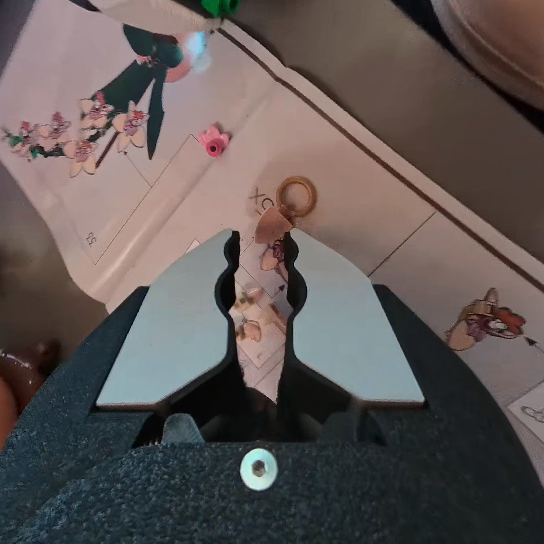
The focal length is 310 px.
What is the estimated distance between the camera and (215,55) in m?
0.160

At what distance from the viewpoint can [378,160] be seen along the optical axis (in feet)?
0.452

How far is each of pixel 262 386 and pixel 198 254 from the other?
8.9 centimetres

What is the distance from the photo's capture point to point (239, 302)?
0.167m

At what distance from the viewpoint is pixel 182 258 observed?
0.106 meters

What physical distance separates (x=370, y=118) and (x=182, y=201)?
4.20 inches

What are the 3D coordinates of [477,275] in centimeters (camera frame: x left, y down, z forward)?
(-8.3, 0.0, 12.9)

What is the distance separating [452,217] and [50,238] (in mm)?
248

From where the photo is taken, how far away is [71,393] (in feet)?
0.215

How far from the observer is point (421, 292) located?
13.6cm

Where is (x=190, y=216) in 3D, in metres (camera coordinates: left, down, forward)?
(0.046, -0.032, 0.173)

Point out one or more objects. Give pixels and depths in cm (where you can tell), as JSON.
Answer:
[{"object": "tan petal", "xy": [272, 225], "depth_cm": 15.5}, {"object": "open instruction booklet", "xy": [350, 245], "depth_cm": 14.5}, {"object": "gold ring", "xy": [313, 201]}]

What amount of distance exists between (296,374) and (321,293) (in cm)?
2.8

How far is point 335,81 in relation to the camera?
0.141 metres

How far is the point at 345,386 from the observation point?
6.8cm
